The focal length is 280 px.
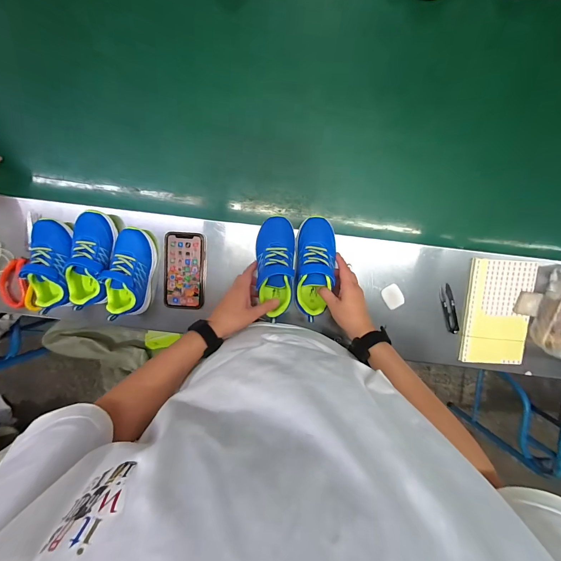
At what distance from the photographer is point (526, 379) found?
155.3 cm

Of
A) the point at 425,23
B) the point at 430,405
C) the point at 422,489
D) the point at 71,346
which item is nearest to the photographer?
the point at 422,489

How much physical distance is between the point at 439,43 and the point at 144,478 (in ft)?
2.569

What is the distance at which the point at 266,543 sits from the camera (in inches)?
5.93

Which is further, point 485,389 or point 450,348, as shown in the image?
point 485,389

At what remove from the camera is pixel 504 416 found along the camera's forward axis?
1.345 metres

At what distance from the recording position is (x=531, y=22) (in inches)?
21.11

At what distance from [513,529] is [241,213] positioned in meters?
0.543

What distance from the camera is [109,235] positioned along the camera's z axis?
53.1 centimetres

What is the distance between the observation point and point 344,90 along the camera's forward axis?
546 millimetres

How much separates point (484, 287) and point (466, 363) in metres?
0.165

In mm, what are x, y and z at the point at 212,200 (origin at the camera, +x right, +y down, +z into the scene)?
(-141, -166, 575)

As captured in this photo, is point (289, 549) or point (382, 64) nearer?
point (289, 549)

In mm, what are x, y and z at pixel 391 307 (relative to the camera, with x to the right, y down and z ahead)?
(226, 54, 579)

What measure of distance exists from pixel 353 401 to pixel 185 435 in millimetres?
146

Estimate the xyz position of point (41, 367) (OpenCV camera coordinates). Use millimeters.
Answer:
(-1191, 430, 1398)

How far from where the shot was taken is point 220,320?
0.459m

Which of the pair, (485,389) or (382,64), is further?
(485,389)

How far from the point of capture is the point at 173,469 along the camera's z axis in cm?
18.8

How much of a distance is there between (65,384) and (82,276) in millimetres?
1256

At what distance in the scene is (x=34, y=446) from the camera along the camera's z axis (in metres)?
0.246

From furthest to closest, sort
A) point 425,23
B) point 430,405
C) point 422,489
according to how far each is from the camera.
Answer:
point 425,23
point 430,405
point 422,489

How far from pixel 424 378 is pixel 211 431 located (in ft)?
4.609
